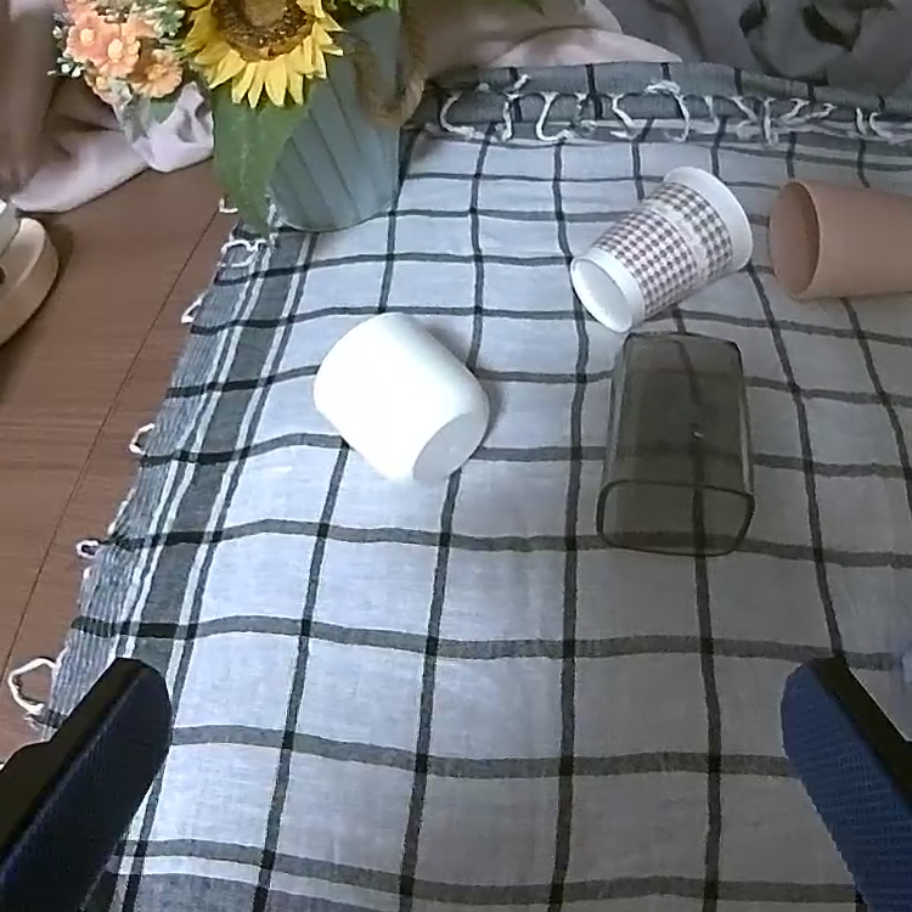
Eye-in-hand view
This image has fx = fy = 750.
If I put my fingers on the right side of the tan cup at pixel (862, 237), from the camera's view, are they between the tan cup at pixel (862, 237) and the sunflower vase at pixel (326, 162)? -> no
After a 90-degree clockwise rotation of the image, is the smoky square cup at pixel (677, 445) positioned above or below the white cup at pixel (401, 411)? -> below
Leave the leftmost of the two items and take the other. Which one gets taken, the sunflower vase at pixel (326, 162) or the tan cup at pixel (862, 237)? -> the tan cup
